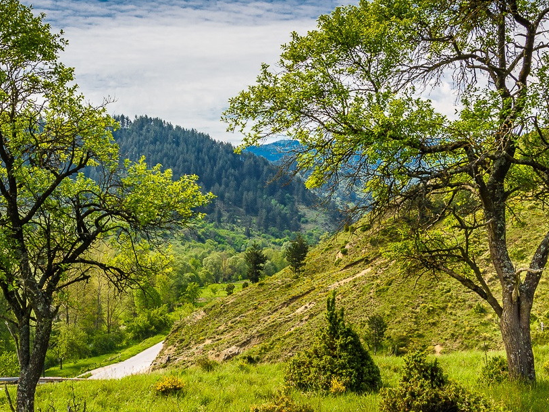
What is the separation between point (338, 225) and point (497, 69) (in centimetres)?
512

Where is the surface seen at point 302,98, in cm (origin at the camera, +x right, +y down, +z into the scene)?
(55, -250, 1221)

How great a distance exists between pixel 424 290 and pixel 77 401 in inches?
1451

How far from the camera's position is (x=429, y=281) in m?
43.8

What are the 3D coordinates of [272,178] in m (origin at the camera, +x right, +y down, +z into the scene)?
(-0.13, -0.60, 11.52)

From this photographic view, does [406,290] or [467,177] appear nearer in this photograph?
[467,177]

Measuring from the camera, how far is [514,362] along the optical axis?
1288 cm

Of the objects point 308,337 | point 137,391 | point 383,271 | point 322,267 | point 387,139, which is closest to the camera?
point 387,139

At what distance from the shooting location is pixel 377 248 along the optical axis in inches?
565

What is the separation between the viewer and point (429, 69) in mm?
13171

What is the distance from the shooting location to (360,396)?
13254 mm

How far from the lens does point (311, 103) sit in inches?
487

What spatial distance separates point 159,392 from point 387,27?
464 inches

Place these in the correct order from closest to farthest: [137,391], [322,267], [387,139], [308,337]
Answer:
[387,139] < [137,391] < [308,337] < [322,267]

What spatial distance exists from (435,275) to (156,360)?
47.5 m

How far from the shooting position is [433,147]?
38.9 ft

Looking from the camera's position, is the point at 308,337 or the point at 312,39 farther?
the point at 308,337

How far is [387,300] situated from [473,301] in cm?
752

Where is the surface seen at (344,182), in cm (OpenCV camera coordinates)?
(156, -55, 1256)

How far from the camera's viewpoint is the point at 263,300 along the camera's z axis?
64.2 metres

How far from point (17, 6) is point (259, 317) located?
4804 centimetres

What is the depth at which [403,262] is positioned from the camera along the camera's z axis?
1343 centimetres

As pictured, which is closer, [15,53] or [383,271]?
[15,53]
